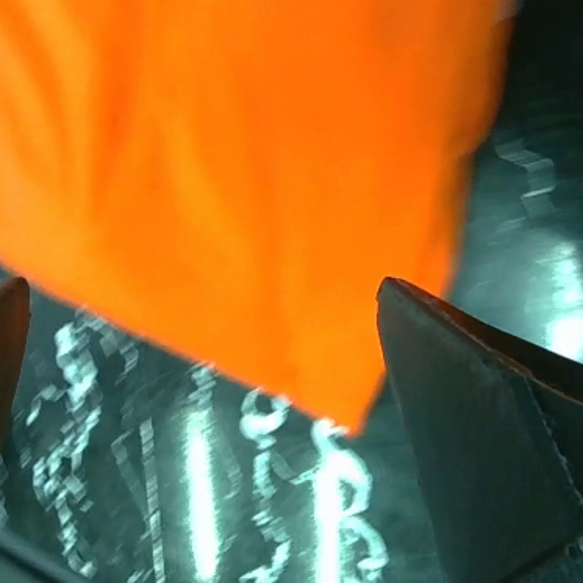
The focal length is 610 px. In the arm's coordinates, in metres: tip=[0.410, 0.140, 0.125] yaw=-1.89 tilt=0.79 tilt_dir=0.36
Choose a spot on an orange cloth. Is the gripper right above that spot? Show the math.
Orange cloth: pixel (238, 71)
Spot straight below the gripper: (348, 201)
Offset right in the picture: about -0.045 m
Offset up in the picture: about 0.047 m
Picture right, in the arm's axes = (cos(yaw), sin(yaw)) = (cos(-1.89), sin(-1.89)) = (-0.314, -0.949)
Picture up, in the arm's axes = (-sin(yaw), cos(yaw)) = (0.949, -0.314)
Move = offset right * picture right + offset up * picture up = -0.045 * (-0.314, -0.949) + 0.047 * (0.949, -0.314) = (0.059, 0.028) m
Target = tip + move = (0.410, 0.140) + (0.059, 0.028) = (0.469, 0.168) m
Length of the move = sqrt(0.059^2 + 0.028^2) = 0.065 m
Lined up (within 0.02 m)? 0.065 >= 0.02, so no
